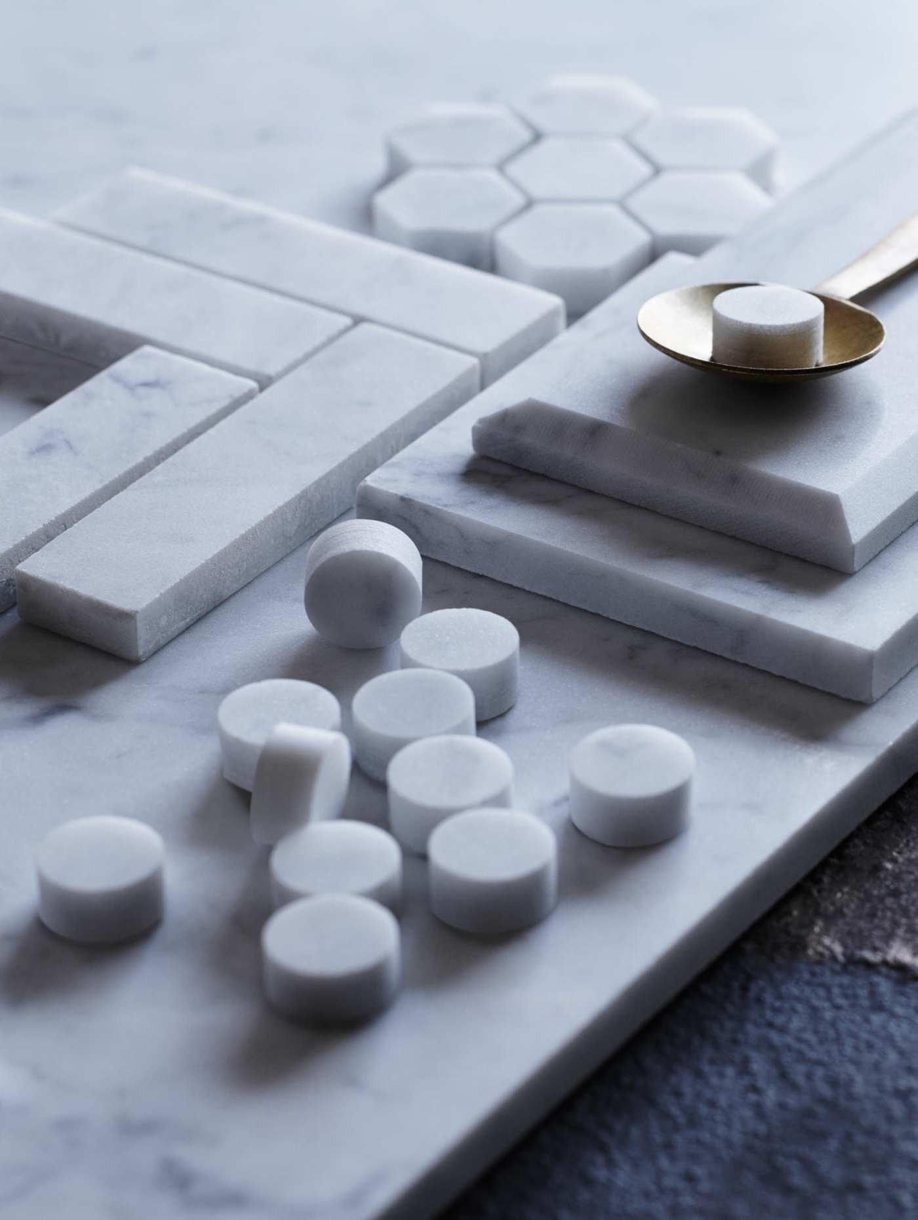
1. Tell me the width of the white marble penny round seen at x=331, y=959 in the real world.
around 0.7 inches
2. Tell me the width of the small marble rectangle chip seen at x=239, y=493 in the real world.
around 0.8 inches
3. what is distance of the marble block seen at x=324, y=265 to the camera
around 18.2 inches
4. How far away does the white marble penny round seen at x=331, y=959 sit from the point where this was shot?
around 12.5 inches
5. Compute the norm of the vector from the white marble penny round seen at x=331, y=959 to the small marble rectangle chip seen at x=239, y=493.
around 4.0 inches
